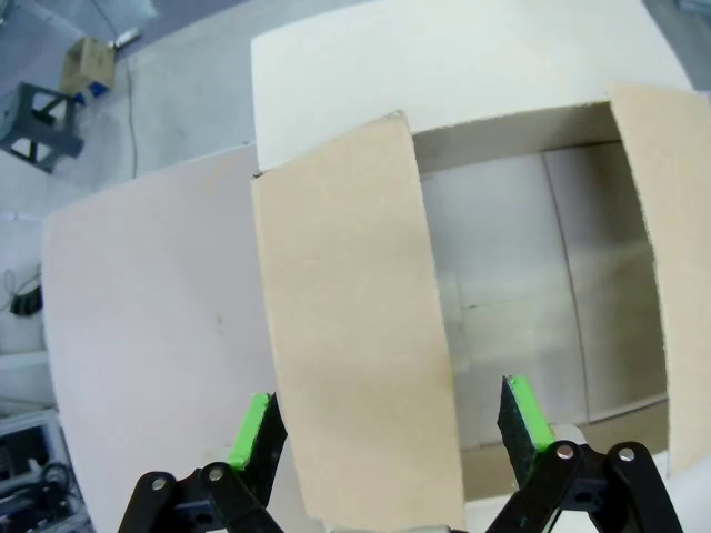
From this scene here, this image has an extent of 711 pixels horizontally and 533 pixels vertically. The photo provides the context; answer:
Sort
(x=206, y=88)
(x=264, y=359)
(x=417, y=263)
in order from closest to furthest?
(x=417, y=263) < (x=264, y=359) < (x=206, y=88)

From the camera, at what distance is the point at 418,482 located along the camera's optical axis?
19.7 cm

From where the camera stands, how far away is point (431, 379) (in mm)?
193

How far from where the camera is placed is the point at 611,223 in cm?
30.6

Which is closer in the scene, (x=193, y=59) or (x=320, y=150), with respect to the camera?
(x=320, y=150)

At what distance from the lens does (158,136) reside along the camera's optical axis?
1.412 m

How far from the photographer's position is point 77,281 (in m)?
0.431

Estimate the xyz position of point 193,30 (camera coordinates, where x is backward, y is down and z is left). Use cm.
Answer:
(-141.8, -104.0, 69.3)

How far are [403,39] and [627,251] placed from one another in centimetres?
26.0

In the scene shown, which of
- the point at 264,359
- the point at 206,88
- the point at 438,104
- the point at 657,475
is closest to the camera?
the point at 657,475

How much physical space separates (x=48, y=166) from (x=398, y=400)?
2.085m

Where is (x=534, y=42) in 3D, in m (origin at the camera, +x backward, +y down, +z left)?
(-0.242, -0.169, -0.132)

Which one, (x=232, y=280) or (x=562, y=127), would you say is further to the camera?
(x=232, y=280)

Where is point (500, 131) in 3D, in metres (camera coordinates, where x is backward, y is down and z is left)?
(-0.270, -0.103, -0.106)

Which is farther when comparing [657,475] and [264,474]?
[264,474]

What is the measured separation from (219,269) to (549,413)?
33.9 centimetres

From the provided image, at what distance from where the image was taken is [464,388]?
13.01 inches

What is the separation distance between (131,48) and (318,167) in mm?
1908

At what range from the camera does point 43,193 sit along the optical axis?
1.551 meters

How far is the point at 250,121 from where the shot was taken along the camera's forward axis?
1.319m

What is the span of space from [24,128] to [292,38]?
1.612 meters

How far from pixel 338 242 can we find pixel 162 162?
1435 mm

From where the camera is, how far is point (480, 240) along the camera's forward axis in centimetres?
33.4
